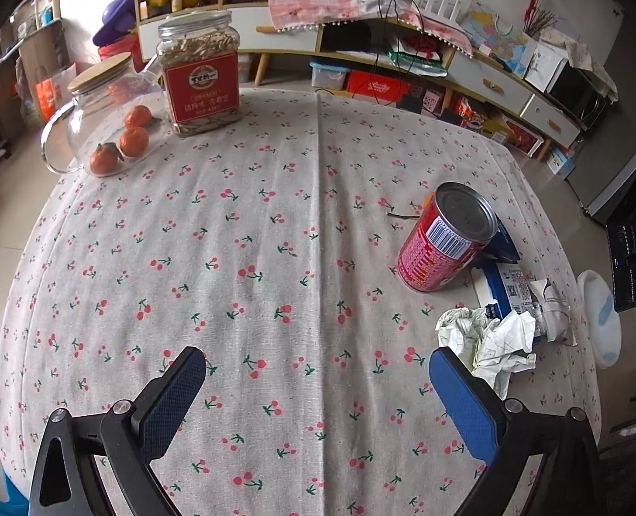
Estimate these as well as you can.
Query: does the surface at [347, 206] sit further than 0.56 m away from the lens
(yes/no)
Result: No
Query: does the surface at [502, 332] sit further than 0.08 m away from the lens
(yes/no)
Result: Yes
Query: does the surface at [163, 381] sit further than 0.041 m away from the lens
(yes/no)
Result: Yes
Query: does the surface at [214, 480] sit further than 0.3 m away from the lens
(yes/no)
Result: No
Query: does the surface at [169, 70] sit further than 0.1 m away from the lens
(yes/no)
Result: Yes
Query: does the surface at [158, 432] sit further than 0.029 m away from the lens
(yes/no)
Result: Yes
